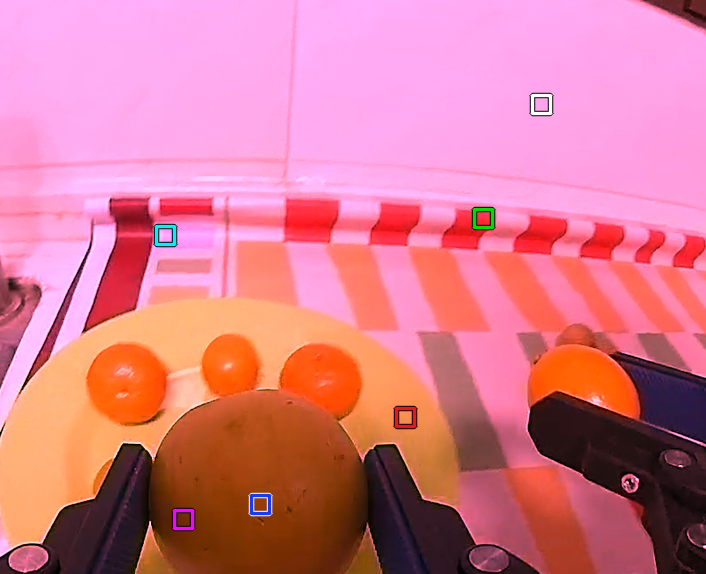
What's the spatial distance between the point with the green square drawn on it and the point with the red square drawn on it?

Looks like 22.3 cm.

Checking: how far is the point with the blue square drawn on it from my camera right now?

9.3 cm, roughly.

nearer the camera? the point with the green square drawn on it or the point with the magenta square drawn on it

The point with the magenta square drawn on it is nearer.

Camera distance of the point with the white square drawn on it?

Around 42.1 cm.

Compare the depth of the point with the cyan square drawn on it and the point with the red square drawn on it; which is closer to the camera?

The point with the red square drawn on it is closer to the camera.

